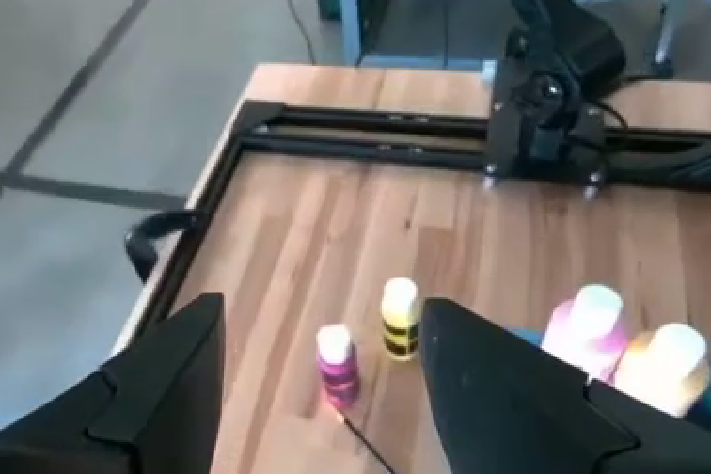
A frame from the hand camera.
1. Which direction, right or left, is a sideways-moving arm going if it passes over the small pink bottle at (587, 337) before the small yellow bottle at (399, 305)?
left
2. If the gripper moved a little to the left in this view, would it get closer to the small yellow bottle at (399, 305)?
no
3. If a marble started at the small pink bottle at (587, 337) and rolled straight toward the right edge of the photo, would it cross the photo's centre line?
no
